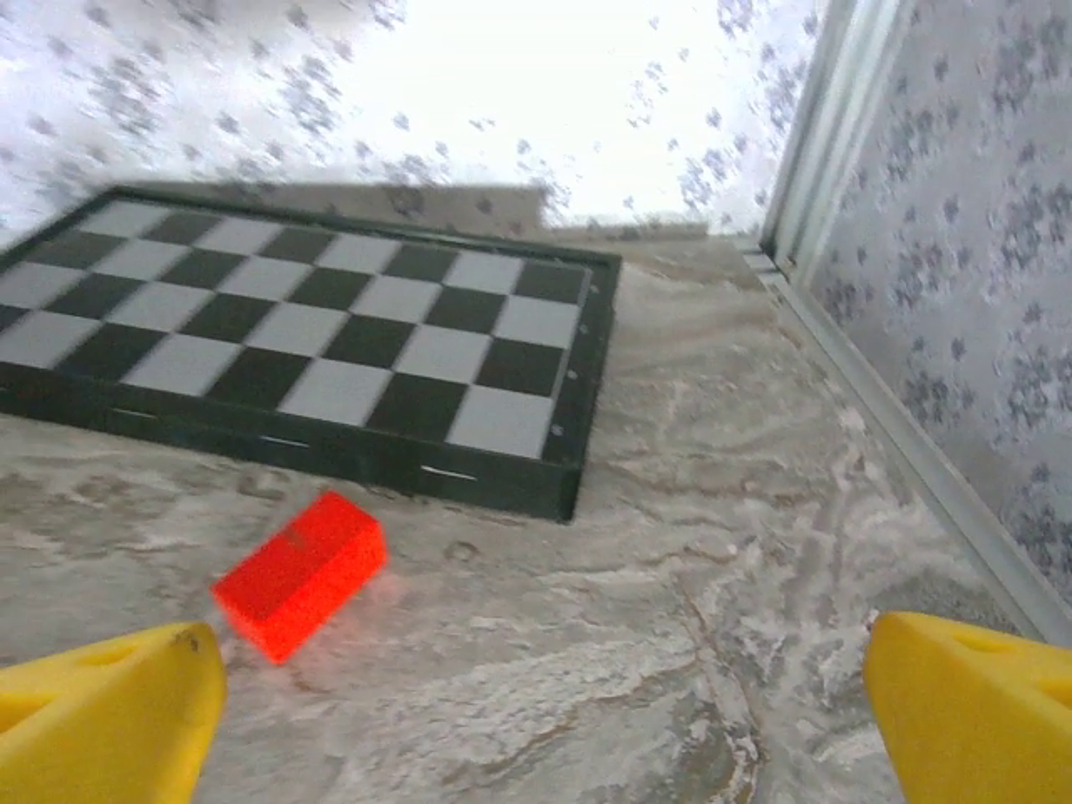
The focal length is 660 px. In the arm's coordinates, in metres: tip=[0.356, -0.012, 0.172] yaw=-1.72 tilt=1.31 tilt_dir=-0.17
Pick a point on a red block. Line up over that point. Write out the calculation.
Red block: pixel (310, 568)
Where the gripper would land: below the image
Gap right in the image: about -0.083 m
Gap up in the image: about 0.102 m
Image right, in the arm's axes = (cos(yaw), sin(yaw)) = (cos(-1.72), sin(-1.72)) = (-0.149, -0.989)
Image up, in the arm's axes = (-sin(yaw), cos(yaw)) = (0.989, -0.149)
Move = gap right * image right + gap up * image up = -0.083 * (-0.149, -0.989) + 0.102 * (0.989, -0.149) = (0.113, 0.067) m
New position = tip + move = (0.356, -0.012) + (0.113, 0.067) = (0.469, 0.055) m
Length of the move = sqrt(0.113^2 + 0.067^2) = 0.131 m
Lined up already (within 0.02 m)? 0.131 >= 0.02, so no
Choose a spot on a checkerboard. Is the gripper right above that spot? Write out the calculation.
Checkerboard: pixel (414, 360)
Where the gripper would land: below the image
Gap right in the image: about -0.057 m
Gap up in the image: about 0.215 m
Image right, in the arm's axes = (cos(yaw), sin(yaw)) = (cos(-1.72), sin(-1.72)) = (-0.149, -0.989)
Image up, in the arm's axes = (-sin(yaw), cos(yaw)) = (0.989, -0.149)
Move = gap right * image right + gap up * image up = -0.057 * (-0.149, -0.989) + 0.215 * (0.989, -0.149) = (0.221, 0.024) m
New position = tip + move = (0.356, -0.012) + (0.221, 0.024) = (0.577, 0.012) m
Length of the move = sqrt(0.221^2 + 0.024^2) = 0.222 m
Lined up (within 0.02 m)? 0.222 >= 0.02, so no
